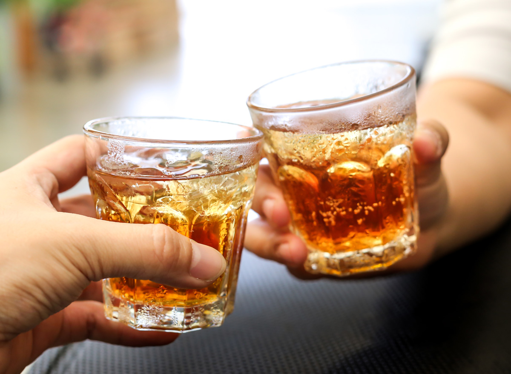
point [113, 209] to the glass tumbler located at [344, 160] straight line (cm) = 10.4
measured depth of the drinking glass located at [174, 198] (cm) = 30.1
range to the glass tumbler located at [344, 160] (cm) = 33.3
measured distance the drinking glass located at [174, 198] to point [364, 86] (cm) = 13.0
distance camera to point [144, 204] (cm) = 30.3
range offset point [364, 86] behind point [113, 237] (cm) = 10.3
distance from camera to point [113, 209] (cm) = 31.4
